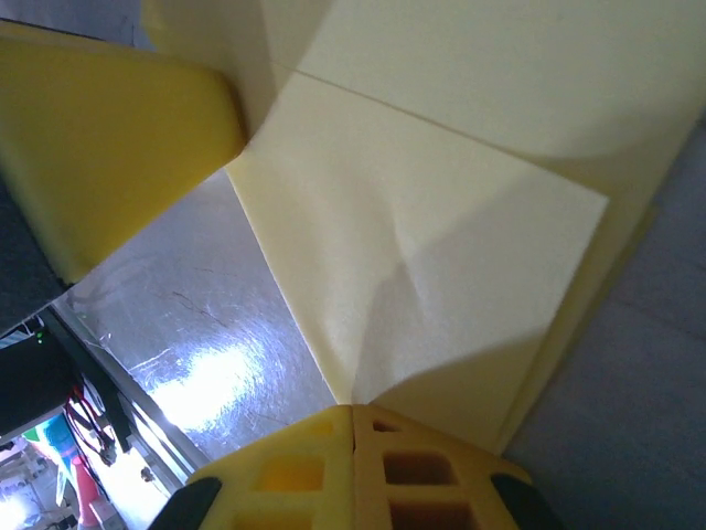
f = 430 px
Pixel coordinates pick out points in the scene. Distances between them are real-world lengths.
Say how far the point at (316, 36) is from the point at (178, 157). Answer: about 2.9 cm
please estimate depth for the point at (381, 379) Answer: about 8.3 cm
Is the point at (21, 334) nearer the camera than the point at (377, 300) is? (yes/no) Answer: no
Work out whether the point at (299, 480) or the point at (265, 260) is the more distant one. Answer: the point at (265, 260)
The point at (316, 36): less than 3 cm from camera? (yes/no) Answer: no
